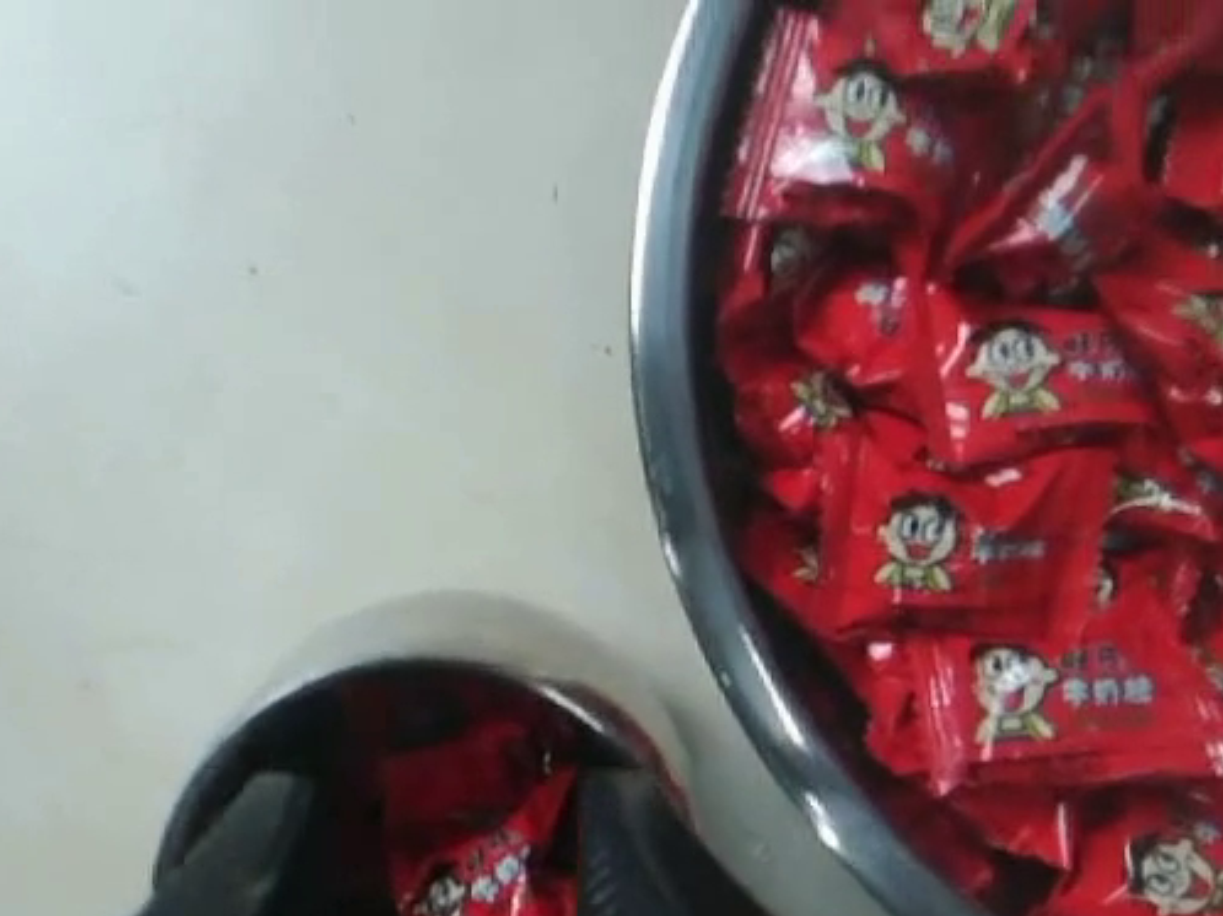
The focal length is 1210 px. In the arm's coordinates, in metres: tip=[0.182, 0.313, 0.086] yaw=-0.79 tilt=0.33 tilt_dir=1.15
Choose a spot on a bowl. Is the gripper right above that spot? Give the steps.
Bowl: at (669, 369)
Going straight down, the gripper lands at: (497, 722)
Error right in the image ≈ 0.025 m
Error up in the image ≈ 0.054 m
Image right, in the arm's axes = (cos(yaw), sin(yaw)) = (cos(-0.79), sin(-0.79)) = (0.704, -0.710)
Image up, in the arm's axes = (-sin(yaw), cos(yaw)) = (0.710, 0.704)
Move = error right × image right + error up × image up = 0.025 × (0.704, -0.710) + 0.054 × (0.710, 0.704) = (0.056, 0.020) m
New position = tip + move = (0.182, 0.313) + (0.056, 0.020) = (0.238, 0.333) m
Distance to move = √(0.056² + 0.020²) = 0.059 m
Lined up (within 0.02 m)? 0.059 ≥ 0.02, so no
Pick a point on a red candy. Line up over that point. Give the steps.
Red candy: at (472, 897)
Going straight down, the gripper lands at: (497, 722)
Error right in the image ≈ -0.003 m
Error up in the image ≈ -0.025 m
Image right, in the arm's axes = (cos(yaw), sin(yaw)) = (cos(-0.79), sin(-0.79)) = (0.704, -0.710)
Image up, in the arm's axes = (-sin(yaw), cos(yaw)) = (0.710, 0.704)
Move = error right × image right + error up × image up = -0.003 × (0.704, -0.710) + (-0.025) × (0.710, 0.704) = (-0.020, -0.015) m
New position = tip + move = (0.182, 0.313) + (-0.020, -0.015) = (0.162, 0.298) m
Distance to move = √((-0.020)² + (-0.015)²) = 0.025 m
Lined up to begin with (within 0.02 m)? 0.025 ≥ 0.02, so no
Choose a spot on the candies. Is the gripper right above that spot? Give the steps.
Candies: at (976, 492)
Going straight down, the gripper lands at: (497, 722)
Error right in the image ≈ 0.071 m
Error up in the image ≈ 0.037 m
Image right, in the arm's axes = (cos(yaw), sin(yaw)) = (cos(-0.79), sin(-0.79)) = (0.704, -0.710)
Image up, in the arm's axes = (-sin(yaw), cos(yaw)) = (0.710, 0.704)
Move = error right × image right + error up × image up = 0.071 × (0.704, -0.710) + 0.037 × (0.710, 0.704) = (0.076, -0.024) m
New position = tip + move = (0.182, 0.313) + (0.076, -0.024) = (0.258, 0.289) m
Distance to move = √(0.076² + (-0.024)²) = 0.080 m
Lined up (within 0.02 m)? 0.080 ≥ 0.02, so no
